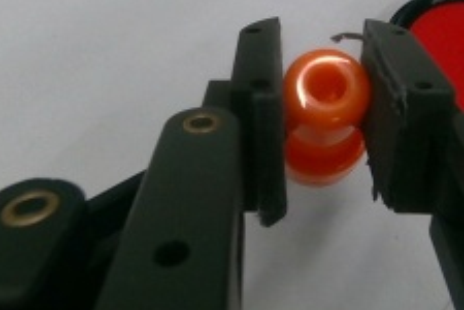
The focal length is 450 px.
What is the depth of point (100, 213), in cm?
7.0
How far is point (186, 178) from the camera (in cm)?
6.4
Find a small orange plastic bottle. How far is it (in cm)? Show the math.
Position in the image: (324, 94)
Opposite edges: (326, 50), (326, 184)
Size in pixels = 184 - 50 = 134 px
True size: about 3.3 cm
Depth = focal length * true size / size in pixels = 450 * 3.3 / 134 = 11.1 cm
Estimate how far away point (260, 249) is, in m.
0.120
